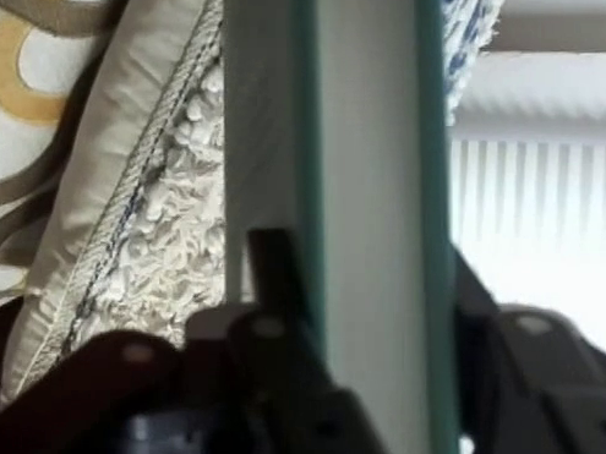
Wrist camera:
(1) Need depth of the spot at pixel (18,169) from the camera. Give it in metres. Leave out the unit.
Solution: 0.508
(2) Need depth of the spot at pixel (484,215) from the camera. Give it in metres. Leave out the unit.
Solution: 1.063
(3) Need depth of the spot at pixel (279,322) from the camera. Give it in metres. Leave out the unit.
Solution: 0.130
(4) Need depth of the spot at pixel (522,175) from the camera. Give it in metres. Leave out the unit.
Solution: 1.036
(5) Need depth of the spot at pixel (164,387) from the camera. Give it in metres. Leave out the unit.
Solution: 0.115
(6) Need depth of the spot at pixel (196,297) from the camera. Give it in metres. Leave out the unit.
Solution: 0.515
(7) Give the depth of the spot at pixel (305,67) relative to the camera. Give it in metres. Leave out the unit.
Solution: 0.143
